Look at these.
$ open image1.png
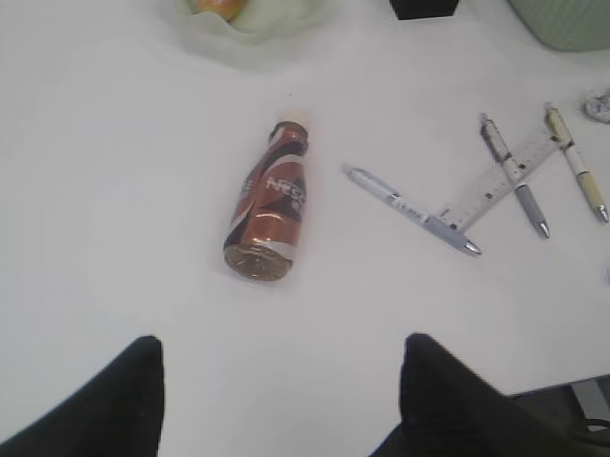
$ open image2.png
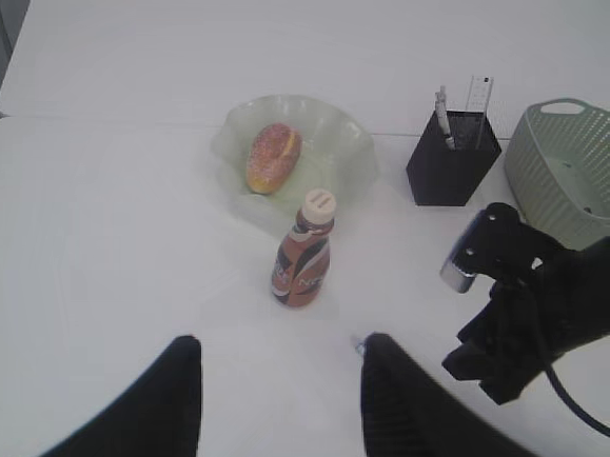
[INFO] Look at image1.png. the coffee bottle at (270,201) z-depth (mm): 416
